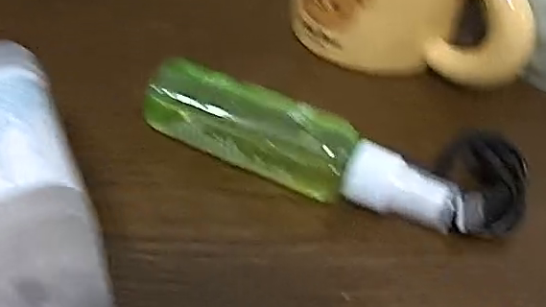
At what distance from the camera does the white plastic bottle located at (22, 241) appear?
5.1 in
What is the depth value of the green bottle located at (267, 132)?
8.7 in
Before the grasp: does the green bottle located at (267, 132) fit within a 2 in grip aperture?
Yes
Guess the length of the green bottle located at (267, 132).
5.1 in
